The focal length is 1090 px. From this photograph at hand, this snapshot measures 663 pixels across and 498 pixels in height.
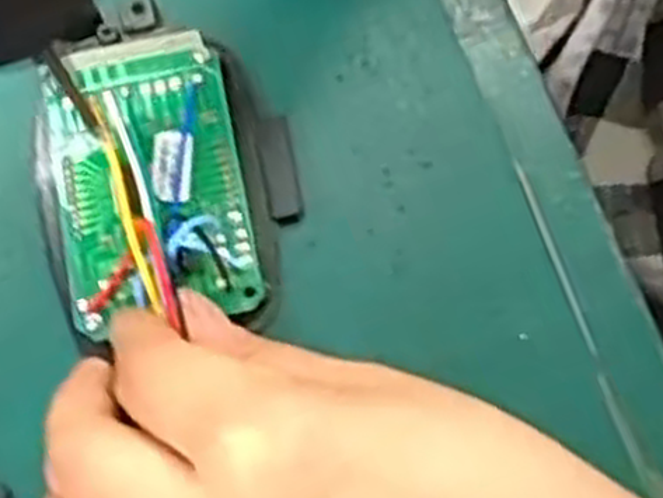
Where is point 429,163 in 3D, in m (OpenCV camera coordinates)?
(0.027, -0.024, 0.303)

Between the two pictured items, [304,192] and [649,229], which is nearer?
[304,192]

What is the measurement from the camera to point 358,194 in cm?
29.9

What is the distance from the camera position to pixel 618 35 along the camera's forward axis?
427mm

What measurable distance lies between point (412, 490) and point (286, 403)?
29 millimetres

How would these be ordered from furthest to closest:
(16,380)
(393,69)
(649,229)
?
1. (649,229)
2. (393,69)
3. (16,380)

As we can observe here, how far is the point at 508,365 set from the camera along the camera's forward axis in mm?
290

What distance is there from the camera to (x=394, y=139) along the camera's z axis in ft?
0.999

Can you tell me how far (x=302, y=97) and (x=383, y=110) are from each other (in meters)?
0.023

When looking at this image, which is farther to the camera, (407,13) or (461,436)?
(407,13)

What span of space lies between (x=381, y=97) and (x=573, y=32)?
0.163 metres

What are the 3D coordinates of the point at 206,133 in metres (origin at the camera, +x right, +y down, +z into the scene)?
(-0.034, -0.031, 0.293)

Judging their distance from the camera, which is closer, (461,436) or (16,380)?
(461,436)

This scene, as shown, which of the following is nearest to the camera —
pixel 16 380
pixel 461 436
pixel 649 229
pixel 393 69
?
pixel 461 436

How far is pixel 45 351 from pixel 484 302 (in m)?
0.118

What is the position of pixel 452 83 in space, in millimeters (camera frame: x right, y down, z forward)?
(34, -47, 311)

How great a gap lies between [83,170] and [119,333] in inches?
2.37

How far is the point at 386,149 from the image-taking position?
0.995 ft

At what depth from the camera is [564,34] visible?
0.446 meters

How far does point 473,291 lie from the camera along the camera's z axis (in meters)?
0.295

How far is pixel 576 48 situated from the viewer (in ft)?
1.430

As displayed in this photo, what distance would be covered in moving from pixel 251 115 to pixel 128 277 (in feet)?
0.187

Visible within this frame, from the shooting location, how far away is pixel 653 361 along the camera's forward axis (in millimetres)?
285
